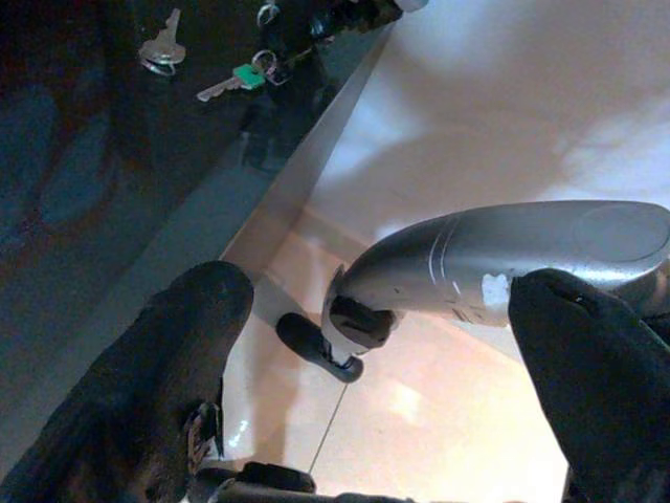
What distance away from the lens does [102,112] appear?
0.247 metres

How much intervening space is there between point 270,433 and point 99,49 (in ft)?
2.053

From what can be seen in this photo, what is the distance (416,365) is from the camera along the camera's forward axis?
837 mm

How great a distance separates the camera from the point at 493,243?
1.018ft

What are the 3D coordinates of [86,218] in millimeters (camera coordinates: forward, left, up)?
(224, 133, 18)

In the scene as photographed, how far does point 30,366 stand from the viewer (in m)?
0.194

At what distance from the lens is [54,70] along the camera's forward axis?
0.247 metres

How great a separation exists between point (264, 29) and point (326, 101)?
69 mm

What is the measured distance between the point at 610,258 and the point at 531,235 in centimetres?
5.2

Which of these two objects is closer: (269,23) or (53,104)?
(53,104)

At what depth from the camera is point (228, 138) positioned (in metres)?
0.269

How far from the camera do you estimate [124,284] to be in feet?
0.720

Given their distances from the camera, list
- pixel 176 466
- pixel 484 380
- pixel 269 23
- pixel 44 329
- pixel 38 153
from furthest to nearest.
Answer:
pixel 484 380
pixel 269 23
pixel 38 153
pixel 44 329
pixel 176 466

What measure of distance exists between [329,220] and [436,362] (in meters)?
0.356

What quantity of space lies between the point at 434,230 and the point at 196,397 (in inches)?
12.44

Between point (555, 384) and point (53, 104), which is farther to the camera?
point (53, 104)

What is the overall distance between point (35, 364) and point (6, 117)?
135mm

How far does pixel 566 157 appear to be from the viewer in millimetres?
512

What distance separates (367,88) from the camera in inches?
22.21

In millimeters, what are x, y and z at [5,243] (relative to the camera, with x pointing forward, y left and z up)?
(208, 164, 4)

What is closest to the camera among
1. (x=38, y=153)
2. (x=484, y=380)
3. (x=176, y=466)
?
(x=176, y=466)

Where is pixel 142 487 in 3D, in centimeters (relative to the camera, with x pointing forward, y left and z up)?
(6.2, 2.8, -3.4)
